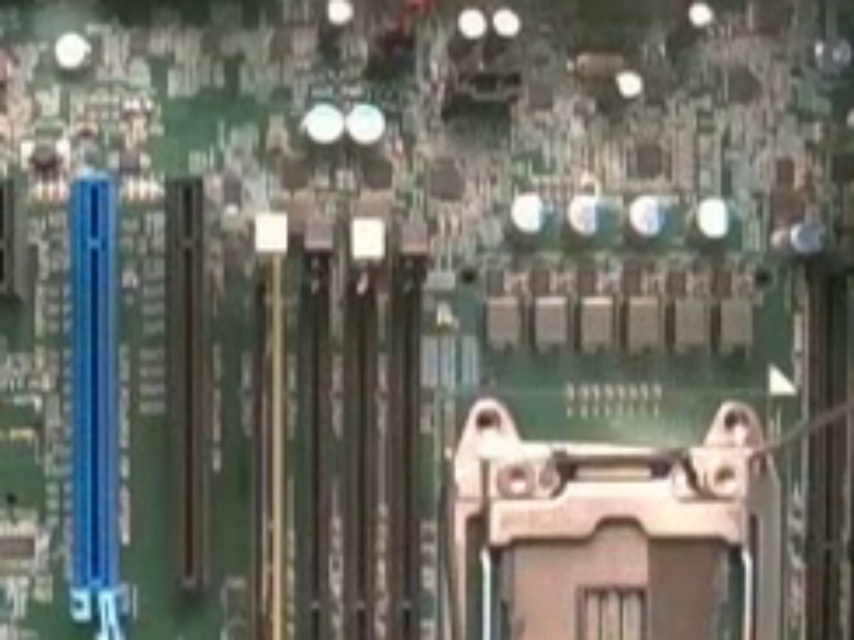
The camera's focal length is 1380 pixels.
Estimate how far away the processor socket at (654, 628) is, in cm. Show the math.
True size: about 7.5 cm
Endpoints: (451, 631), (777, 627)
Apparent size = sqrt((777 - 451)^2 + (631 - 627)^2) = 326 px
Distance = focal length * true size / apparent size = 1380 * 7.5 / 326 = 31.7 cm
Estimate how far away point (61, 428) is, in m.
0.316
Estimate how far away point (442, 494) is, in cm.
31.6
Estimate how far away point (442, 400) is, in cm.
31.6
